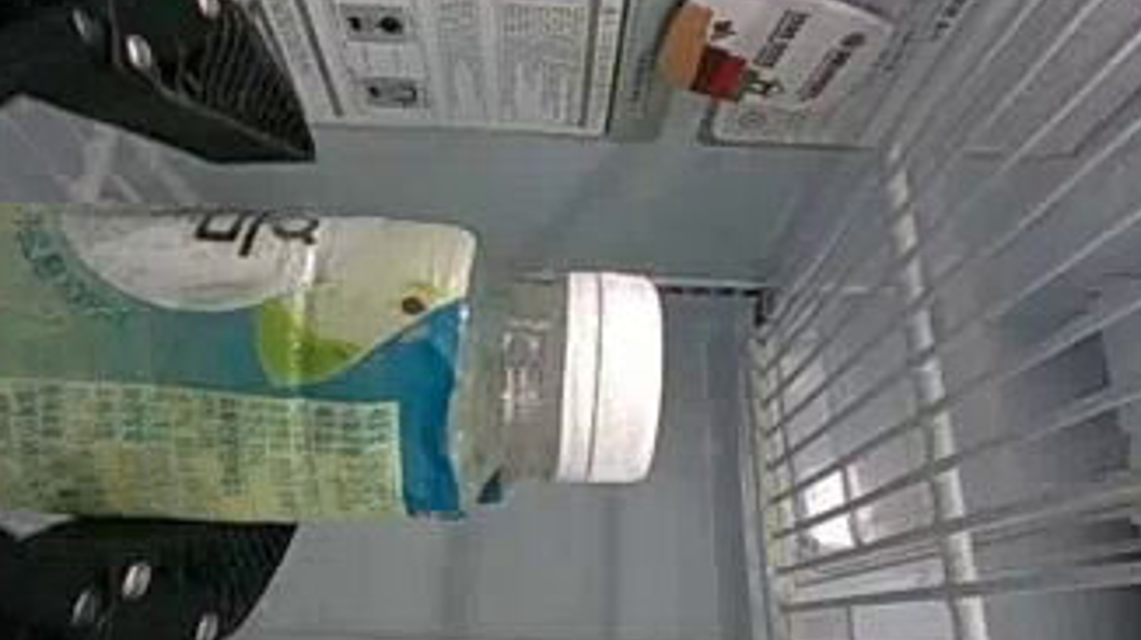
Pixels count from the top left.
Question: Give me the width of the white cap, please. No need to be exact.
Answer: 17mm.

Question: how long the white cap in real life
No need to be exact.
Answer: 38mm.

